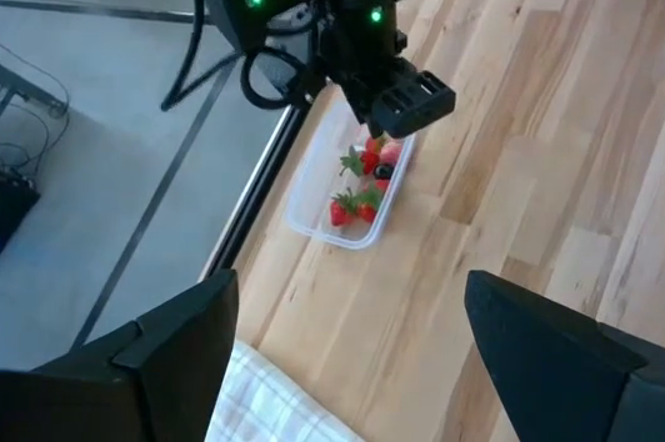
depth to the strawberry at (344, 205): 510 mm
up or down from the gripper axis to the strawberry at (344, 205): down
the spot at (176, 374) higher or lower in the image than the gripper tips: lower
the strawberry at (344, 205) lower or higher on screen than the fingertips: higher
